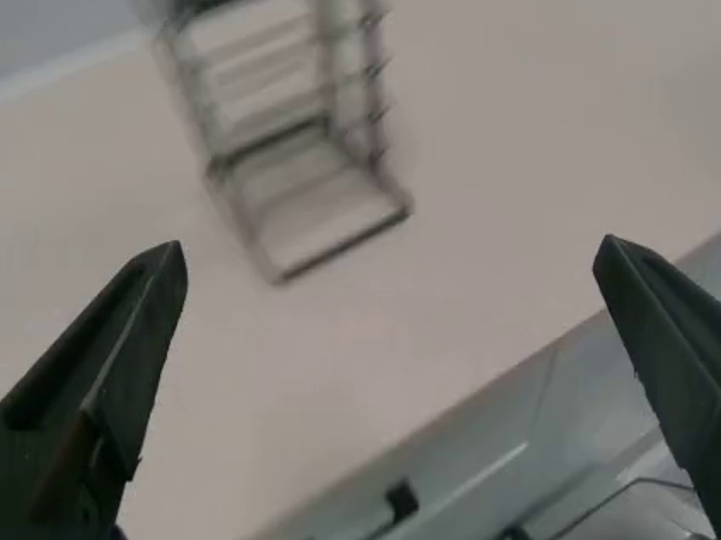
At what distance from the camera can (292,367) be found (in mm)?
332

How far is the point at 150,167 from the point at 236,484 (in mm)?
283

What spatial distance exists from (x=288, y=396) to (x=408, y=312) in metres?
0.09

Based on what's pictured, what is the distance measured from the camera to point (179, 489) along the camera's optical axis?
29.0 centimetres

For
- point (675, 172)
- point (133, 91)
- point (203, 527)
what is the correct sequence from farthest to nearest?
point (133, 91)
point (675, 172)
point (203, 527)

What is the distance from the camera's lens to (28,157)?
1.590 ft

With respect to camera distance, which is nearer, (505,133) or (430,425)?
(430,425)

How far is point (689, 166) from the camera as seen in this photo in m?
0.42

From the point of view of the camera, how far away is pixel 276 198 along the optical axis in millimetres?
419

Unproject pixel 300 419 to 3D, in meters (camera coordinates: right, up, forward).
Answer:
(-0.034, -0.085, 0.310)

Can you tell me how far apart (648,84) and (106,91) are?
50.2 cm

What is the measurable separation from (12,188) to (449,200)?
36.0 centimetres

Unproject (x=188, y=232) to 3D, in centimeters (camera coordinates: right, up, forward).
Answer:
(-12.7, 2.7, 40.8)

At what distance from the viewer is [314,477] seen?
290 millimetres

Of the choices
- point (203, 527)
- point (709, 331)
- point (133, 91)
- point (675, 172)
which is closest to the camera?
point (709, 331)

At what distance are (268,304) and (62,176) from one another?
0.784ft

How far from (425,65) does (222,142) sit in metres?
0.20

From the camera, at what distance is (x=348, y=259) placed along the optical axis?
38.0cm

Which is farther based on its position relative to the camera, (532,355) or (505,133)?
(505,133)

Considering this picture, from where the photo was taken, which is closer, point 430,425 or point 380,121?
point 430,425

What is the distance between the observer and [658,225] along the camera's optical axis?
1.255 feet

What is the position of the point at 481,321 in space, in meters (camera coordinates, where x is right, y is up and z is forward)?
(0.074, -0.032, 0.342)

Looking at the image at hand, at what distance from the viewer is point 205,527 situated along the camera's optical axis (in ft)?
0.91
